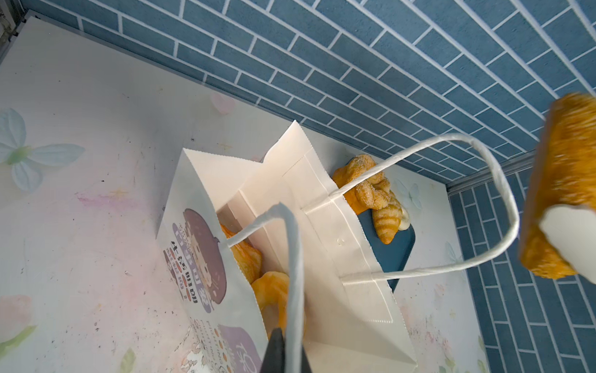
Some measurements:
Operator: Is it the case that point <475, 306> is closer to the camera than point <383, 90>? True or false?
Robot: False.
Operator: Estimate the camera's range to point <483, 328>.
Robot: 787 mm.
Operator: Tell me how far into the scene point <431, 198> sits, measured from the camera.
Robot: 850 mm.
